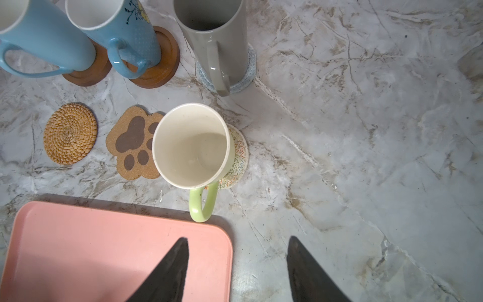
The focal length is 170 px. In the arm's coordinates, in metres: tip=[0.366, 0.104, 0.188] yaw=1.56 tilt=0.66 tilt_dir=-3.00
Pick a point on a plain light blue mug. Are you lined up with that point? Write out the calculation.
Plain light blue mug: at (46, 39)
Going straight down, the gripper lands at: (252, 206)
Offset right in the image: about -0.287 m
Offset up in the image: about 0.221 m
Image right, in the arm's axes = (cos(yaw), sin(yaw)) = (cos(1.56), sin(1.56)) = (0.011, 1.000)
Image up, in the arm's axes = (-sin(yaw), cos(yaw)) = (-1.000, 0.011)
Move = offset right * image right + offset up * image up = -0.287 * (0.011, 1.000) + 0.221 * (-1.000, 0.011) = (-0.224, -0.285) m
New position = tip + move = (0.366, 0.104) + (-0.224, -0.285) = (0.142, -0.181) m
Distance to move = sqrt((-0.224)^2 + (-0.285)^2) = 0.362 m
Lined up (within 0.02 m)? 0.362 >= 0.02, so no
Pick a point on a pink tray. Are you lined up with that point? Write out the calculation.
Pink tray: at (78, 248)
Going straight down, the gripper lands at: (252, 206)
Offset right in the image: about -0.290 m
Offset up in the image: about -0.069 m
Image right, in the arm's axes = (cos(yaw), sin(yaw)) = (cos(1.56), sin(1.56)) = (0.011, 1.000)
Image up, in the arm's axes = (-sin(yaw), cos(yaw)) = (-1.000, 0.011)
Move = offset right * image right + offset up * image up = -0.290 * (0.011, 1.000) + (-0.069) * (-1.000, 0.011) = (0.066, -0.291) m
New position = tip + move = (0.366, 0.104) + (0.066, -0.291) = (0.432, -0.187) m
Distance to move = sqrt(0.066^2 + (-0.291)^2) = 0.298 m
Lined up (within 0.02 m)? 0.298 >= 0.02, so no
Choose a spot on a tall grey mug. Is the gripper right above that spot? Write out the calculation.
Tall grey mug: at (214, 33)
Going straight down, the gripper lands at: (252, 206)
Offset right in the image: about -0.031 m
Offset up in the image: about 0.174 m
Image right, in the arm's axes = (cos(yaw), sin(yaw)) = (cos(1.56), sin(1.56)) = (0.011, 1.000)
Image up, in the arm's axes = (-sin(yaw), cos(yaw)) = (-1.000, 0.011)
Move = offset right * image right + offset up * image up = -0.031 * (0.011, 1.000) + 0.174 * (-1.000, 0.011) = (-0.174, -0.029) m
New position = tip + move = (0.366, 0.104) + (-0.174, -0.029) = (0.192, 0.075) m
Distance to move = sqrt((-0.174)^2 + (-0.029)^2) = 0.176 m
Lined up (within 0.02 m)? 0.176 >= 0.02, so no
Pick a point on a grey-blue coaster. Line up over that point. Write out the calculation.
Grey-blue coaster: at (245, 78)
Going straight down, the gripper lands at: (252, 206)
Offset right in the image: about -0.007 m
Offset up in the image: about 0.193 m
Image right, in the arm's axes = (cos(yaw), sin(yaw)) = (cos(1.56), sin(1.56)) = (0.011, 1.000)
Image up, in the arm's axes = (-sin(yaw), cos(yaw)) = (-1.000, 0.011)
Move = offset right * image right + offset up * image up = -0.007 * (0.011, 1.000) + 0.193 * (-1.000, 0.011) = (-0.193, -0.005) m
New position = tip + move = (0.366, 0.104) + (-0.193, -0.005) = (0.173, 0.099) m
Distance to move = sqrt((-0.193)^2 + (-0.005)^2) = 0.193 m
Already lined up (within 0.02 m)? 0.193 >= 0.02, so no
